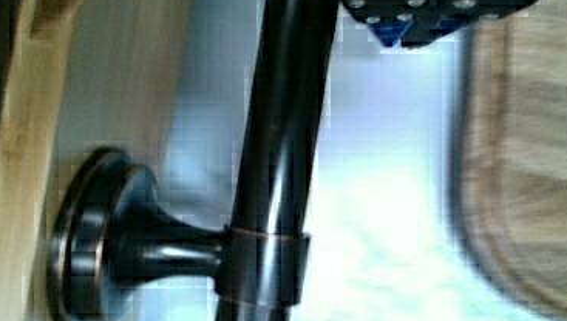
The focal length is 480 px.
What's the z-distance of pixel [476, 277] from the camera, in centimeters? I'd estimate 21.9 centimeters.
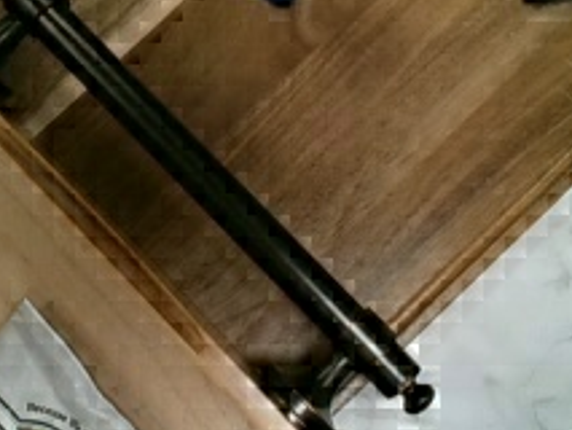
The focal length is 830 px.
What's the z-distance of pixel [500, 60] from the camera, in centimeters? I'd estimate 46.1 centimeters.
